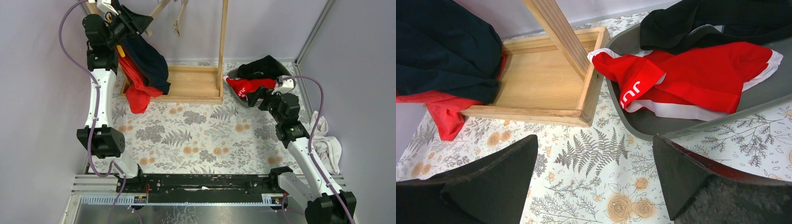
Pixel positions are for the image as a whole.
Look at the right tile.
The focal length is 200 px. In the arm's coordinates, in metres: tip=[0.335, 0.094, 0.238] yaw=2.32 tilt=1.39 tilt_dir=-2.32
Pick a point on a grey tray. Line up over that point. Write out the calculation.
Grey tray: pixel (760, 98)
Going straight down, the gripper lands at: (647, 185)
Error right in the image: about 0.201 m
Error up in the image: about 0.125 m
Image right, in the arm's axes = (cos(yaw), sin(yaw)) = (cos(2.32), sin(2.32)) = (-0.681, 0.732)
Image up, in the arm's axes = (-sin(yaw), cos(yaw)) = (-0.732, -0.681)
Move = error right * image right + error up * image up = 0.201 * (-0.681, 0.732) + 0.125 * (-0.732, -0.681) = (-0.228, 0.062) m
New position = tip + move = (0.335, 0.094) + (-0.228, 0.062) = (0.107, 0.156) m
Length of the move = sqrt((-0.228)^2 + 0.062^2) = 0.236 m
Lined up already (within 0.02 m)? 0.236 >= 0.02, so no
